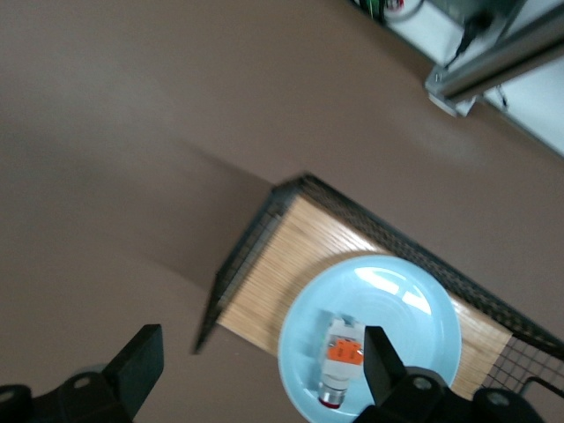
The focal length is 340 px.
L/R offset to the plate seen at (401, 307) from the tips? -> Right 0.129 m
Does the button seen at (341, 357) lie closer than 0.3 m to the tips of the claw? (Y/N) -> Y
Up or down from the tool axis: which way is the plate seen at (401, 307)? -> Down
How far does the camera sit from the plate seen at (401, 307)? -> 0.346 m
